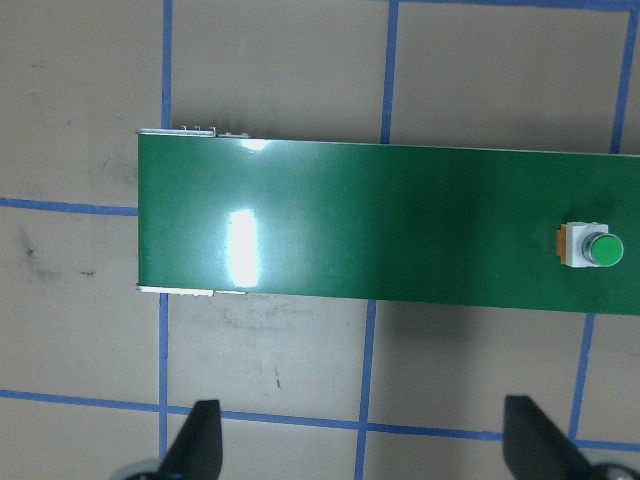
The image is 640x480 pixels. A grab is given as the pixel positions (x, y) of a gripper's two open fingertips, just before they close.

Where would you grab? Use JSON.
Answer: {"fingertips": [[550, 257], [615, 230]]}

